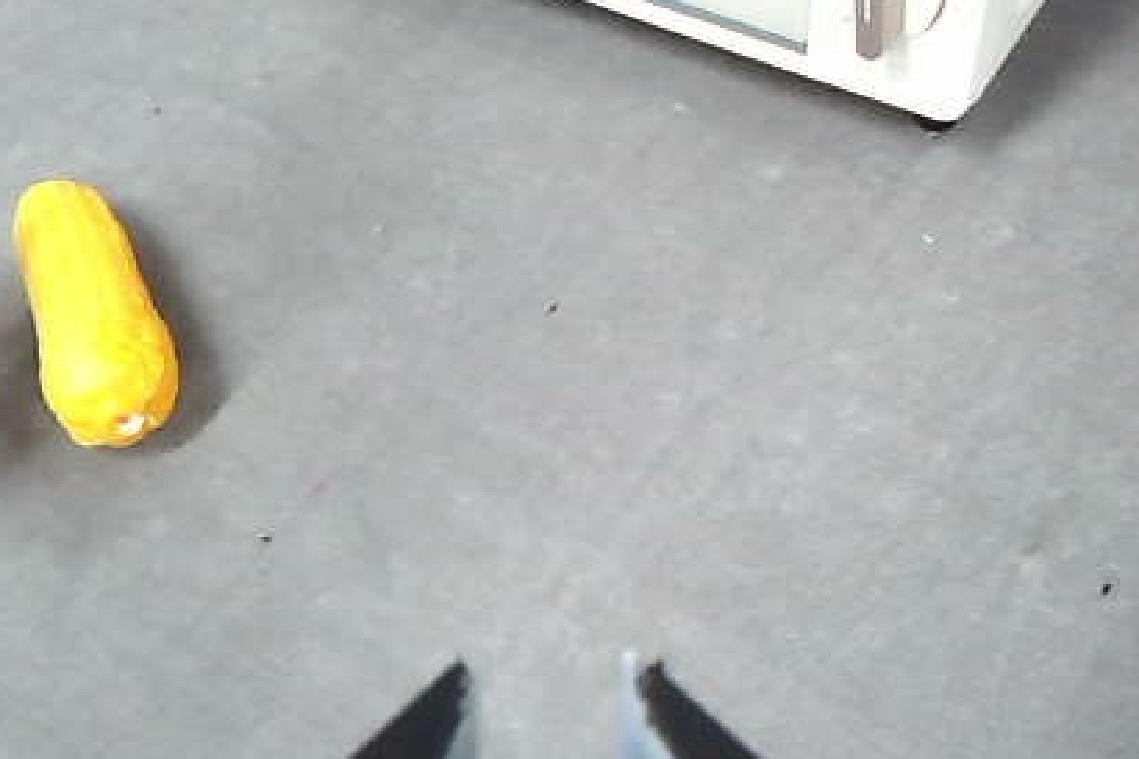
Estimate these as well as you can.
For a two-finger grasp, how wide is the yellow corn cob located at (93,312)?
4 centimetres
